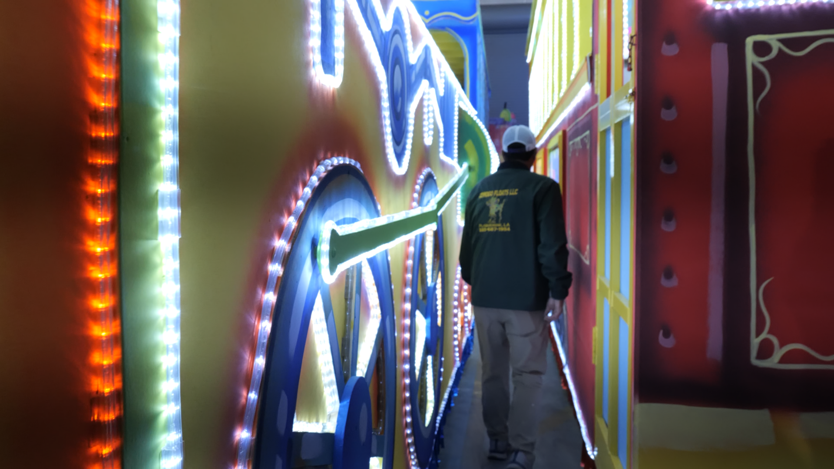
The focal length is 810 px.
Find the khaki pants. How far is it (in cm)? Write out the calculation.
Position in the image: (526, 373)
Edges: (510, 309), (531, 465)
Size in the image = √((531 - 510)² + (465 - 309)²) = 157 px
Real size ≈ 80.0 cm
Depth = focal length × real size / size in the image = 810 × 80.0 / 157 = 412.7 cm
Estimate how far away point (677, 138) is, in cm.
301.4
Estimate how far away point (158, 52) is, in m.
1.636
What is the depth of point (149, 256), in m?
1.621
